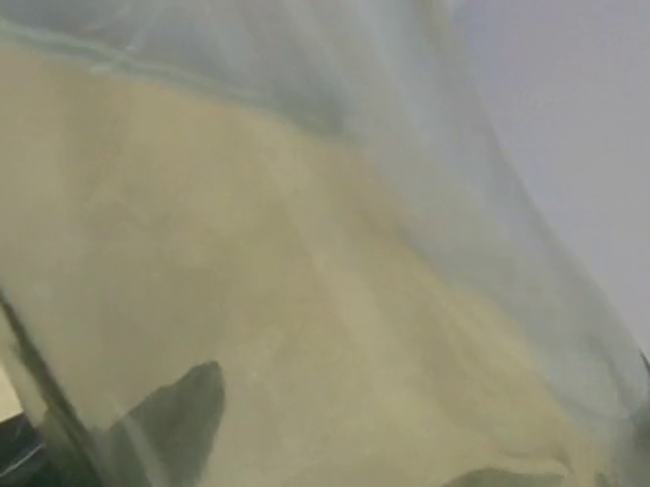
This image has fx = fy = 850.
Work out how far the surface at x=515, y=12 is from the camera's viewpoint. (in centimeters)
78.8 cm.
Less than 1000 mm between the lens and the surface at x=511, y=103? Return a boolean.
True
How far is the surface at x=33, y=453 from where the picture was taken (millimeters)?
101 mm.
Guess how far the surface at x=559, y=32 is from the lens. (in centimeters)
74.4 cm.
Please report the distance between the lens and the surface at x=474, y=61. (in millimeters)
839 mm.
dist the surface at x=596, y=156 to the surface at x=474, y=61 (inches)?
7.1 in.
